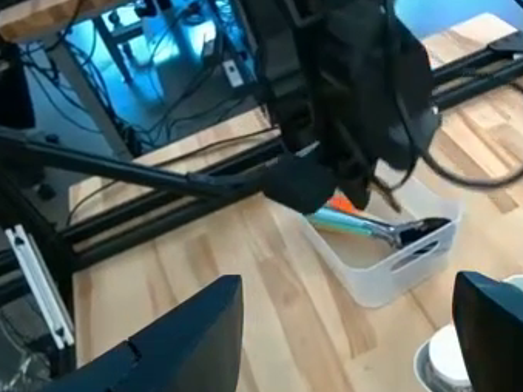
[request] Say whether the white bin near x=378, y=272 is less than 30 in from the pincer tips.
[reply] Yes.
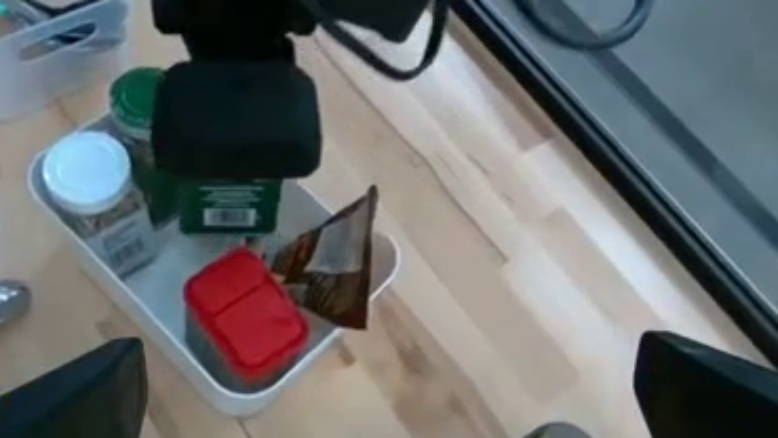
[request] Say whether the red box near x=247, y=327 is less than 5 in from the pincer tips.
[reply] No.
